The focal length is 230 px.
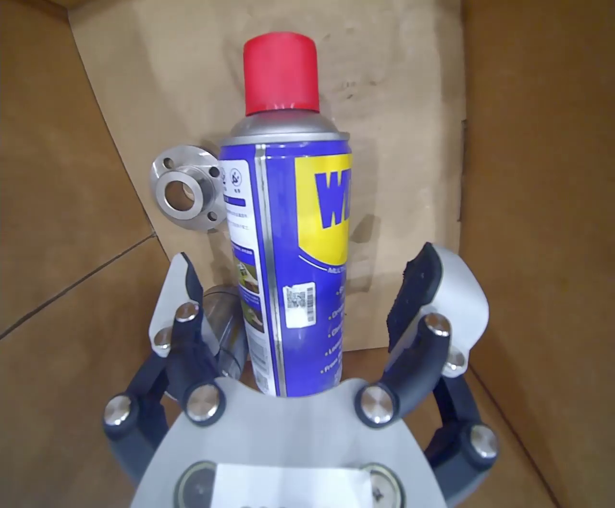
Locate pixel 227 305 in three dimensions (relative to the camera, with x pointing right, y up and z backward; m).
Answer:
(-0.049, -0.042, -0.171)

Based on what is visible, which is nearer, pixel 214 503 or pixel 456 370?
pixel 214 503

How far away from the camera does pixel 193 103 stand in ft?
0.437

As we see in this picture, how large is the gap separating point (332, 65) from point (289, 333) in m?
0.145

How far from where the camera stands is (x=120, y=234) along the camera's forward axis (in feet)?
0.475

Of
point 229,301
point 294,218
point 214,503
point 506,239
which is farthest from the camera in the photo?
point 229,301

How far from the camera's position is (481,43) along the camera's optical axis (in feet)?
0.327

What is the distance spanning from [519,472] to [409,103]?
218 millimetres

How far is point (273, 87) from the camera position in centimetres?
8.9

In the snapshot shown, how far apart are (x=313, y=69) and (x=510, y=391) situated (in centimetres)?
20.6

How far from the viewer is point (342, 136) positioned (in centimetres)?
9.5

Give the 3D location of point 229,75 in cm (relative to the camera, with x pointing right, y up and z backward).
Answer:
(-3.6, 9.7, -12.6)

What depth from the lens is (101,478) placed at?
10.2cm

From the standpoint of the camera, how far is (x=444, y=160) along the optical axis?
0.138 metres

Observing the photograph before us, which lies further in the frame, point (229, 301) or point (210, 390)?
point (229, 301)

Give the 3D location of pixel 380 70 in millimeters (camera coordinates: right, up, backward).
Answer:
(48, 98, -120)

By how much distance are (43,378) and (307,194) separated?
13.4 cm

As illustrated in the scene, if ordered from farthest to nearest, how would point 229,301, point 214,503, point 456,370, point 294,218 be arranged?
point 229,301 → point 294,218 → point 456,370 → point 214,503

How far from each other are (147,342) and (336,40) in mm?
212

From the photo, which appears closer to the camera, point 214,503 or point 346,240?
point 214,503

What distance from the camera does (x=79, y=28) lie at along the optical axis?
117 mm

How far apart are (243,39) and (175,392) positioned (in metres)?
0.164

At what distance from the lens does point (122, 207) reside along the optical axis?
0.149m
